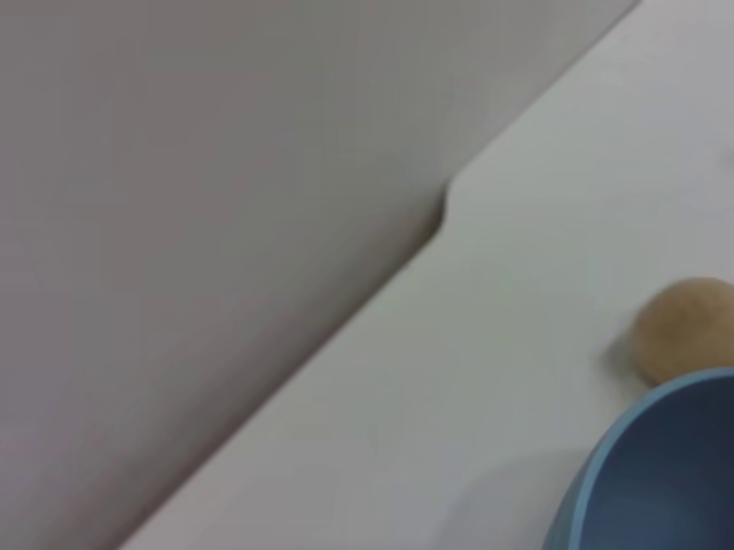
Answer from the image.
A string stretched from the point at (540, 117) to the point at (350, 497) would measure 31.1 cm.
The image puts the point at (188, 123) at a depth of 28.2 cm.
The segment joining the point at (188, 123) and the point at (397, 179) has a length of 16.3 cm.
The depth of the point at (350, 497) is 32.9 cm.
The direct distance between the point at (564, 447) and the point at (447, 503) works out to 6.2 cm.
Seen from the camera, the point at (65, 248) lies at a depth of 26.4 cm.
